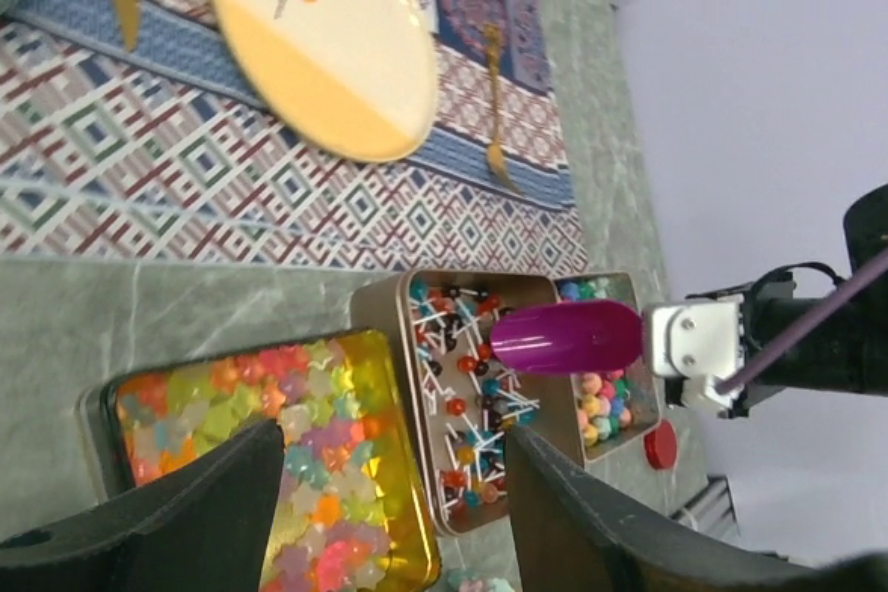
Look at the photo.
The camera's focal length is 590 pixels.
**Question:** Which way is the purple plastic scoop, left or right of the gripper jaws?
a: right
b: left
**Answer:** a

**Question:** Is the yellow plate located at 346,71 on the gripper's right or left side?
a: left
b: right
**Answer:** a

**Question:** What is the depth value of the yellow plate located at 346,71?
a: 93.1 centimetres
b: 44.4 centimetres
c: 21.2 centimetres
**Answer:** b

